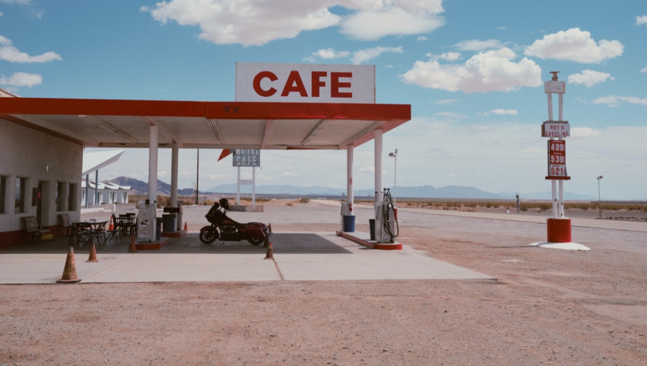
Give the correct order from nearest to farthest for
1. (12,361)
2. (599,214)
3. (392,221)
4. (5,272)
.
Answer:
(12,361), (5,272), (392,221), (599,214)

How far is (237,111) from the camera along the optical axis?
48.5 feet

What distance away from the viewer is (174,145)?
883 inches

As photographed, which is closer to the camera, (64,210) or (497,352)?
(497,352)

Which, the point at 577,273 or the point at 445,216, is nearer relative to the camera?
the point at 577,273

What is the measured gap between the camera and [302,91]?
1767 centimetres

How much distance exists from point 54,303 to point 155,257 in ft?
19.8

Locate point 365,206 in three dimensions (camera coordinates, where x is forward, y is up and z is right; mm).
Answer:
(71500, -3452, 6062)

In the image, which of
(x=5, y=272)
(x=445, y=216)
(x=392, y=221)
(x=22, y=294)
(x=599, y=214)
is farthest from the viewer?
(x=599, y=214)

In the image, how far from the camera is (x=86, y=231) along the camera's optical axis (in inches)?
661

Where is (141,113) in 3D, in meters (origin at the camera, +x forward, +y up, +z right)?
(14.50, 2.02, -5.32)

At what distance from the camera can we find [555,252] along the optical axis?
1650 cm

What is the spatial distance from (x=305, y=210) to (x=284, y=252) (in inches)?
1617

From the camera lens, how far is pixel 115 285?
9.68 meters

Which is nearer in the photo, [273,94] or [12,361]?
[12,361]

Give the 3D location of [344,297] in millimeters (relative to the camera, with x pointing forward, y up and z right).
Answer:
(8781, -2021, 370)

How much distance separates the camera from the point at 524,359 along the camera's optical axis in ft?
17.9

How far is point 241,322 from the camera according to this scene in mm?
6918

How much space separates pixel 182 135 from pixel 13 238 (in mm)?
7048

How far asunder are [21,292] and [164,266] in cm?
371

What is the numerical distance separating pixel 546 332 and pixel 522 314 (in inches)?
41.0

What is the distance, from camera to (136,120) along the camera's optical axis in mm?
16000

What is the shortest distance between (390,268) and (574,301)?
174 inches
